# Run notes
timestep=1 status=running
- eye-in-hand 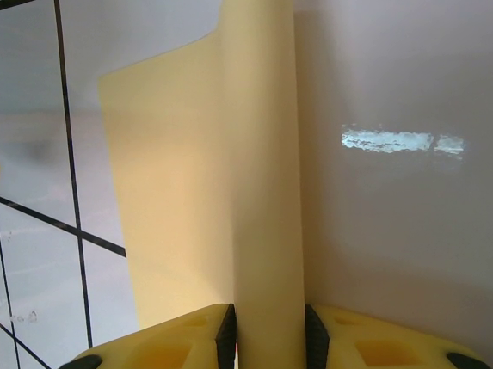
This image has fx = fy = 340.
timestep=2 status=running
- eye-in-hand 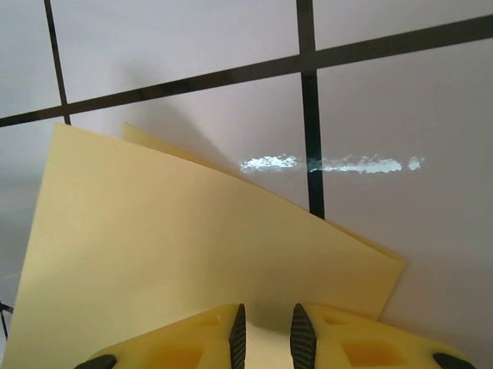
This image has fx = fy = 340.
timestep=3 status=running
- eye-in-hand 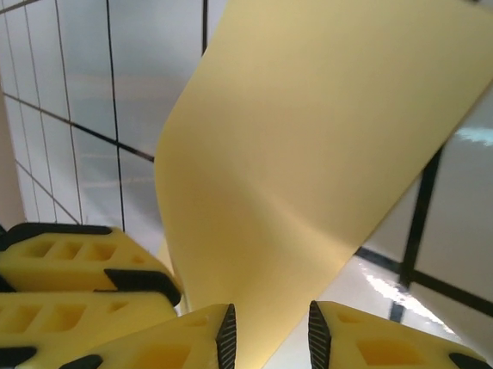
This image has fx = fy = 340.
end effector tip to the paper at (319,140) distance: 5.7 cm.
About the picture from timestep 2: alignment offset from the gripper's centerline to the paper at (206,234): Left by 2.0 cm and up by 1.7 cm.
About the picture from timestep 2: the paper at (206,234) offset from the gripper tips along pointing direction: 1.7 cm.
